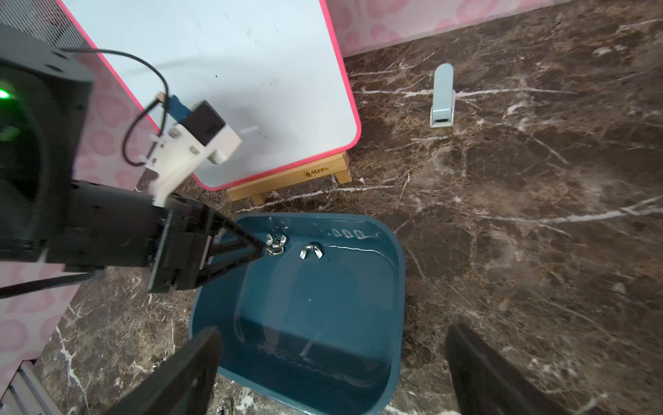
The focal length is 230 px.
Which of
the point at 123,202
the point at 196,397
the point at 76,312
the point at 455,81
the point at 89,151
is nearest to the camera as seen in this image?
the point at 196,397

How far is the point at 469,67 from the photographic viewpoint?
13.35 inches

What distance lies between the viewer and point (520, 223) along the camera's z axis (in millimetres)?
238

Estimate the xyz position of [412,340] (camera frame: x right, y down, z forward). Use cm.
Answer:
(8.4, 12.5, 23.5)

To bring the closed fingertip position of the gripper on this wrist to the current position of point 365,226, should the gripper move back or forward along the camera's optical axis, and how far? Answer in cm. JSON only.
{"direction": "forward", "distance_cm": 15.0}

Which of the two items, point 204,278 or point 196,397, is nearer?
point 196,397

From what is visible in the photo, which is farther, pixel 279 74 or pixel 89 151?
pixel 89 151

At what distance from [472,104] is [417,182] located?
0.419 feet

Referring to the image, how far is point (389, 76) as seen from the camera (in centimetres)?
39.7

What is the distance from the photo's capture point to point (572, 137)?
0.250 meters

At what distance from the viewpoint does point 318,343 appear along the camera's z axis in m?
0.267

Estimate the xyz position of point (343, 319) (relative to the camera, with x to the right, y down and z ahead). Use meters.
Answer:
(0.017, 0.119, 0.267)

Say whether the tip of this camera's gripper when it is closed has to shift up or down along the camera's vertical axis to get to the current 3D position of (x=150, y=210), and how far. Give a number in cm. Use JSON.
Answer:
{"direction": "up", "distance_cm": 4.9}

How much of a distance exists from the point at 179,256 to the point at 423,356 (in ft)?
0.769

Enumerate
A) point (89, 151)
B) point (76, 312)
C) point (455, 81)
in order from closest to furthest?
point (455, 81) → point (76, 312) → point (89, 151)

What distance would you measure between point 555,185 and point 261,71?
335 millimetres

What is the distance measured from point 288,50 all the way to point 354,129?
10.8 centimetres

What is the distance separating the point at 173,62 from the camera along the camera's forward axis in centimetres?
27.5

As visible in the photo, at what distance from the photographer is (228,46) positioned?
0.839 feet

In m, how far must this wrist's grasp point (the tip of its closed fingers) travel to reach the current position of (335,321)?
0.189

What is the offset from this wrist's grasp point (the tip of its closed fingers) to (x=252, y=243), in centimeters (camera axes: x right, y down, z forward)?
(-8.0, -1.7, 14.5)

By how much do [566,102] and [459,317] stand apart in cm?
26.1

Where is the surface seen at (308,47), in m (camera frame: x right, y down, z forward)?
(-0.021, -0.157, 0.244)

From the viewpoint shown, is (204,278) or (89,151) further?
(89,151)

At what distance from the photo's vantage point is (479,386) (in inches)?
2.80

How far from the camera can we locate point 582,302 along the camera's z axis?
0.197 metres

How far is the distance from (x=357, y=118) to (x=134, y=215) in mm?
234
